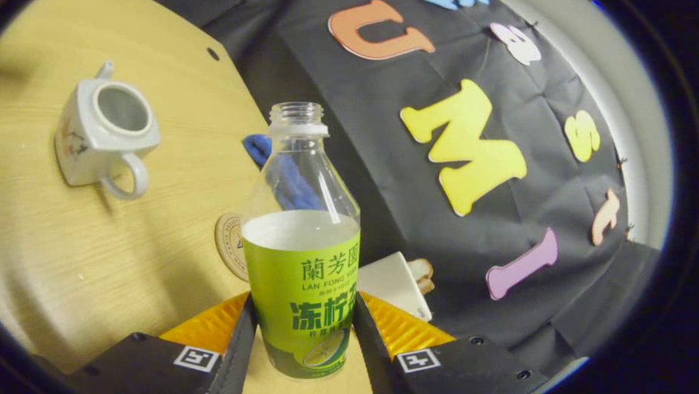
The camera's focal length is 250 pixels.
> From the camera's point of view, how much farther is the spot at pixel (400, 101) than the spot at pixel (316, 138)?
53.4 centimeters.
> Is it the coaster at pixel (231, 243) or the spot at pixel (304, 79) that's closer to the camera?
The coaster at pixel (231, 243).
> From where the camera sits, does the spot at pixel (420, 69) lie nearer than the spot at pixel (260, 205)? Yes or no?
No.
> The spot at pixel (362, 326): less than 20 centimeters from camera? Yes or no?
Yes.
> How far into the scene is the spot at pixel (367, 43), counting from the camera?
64.3 centimeters.
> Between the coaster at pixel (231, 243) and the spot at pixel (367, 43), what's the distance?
76.8 centimeters.
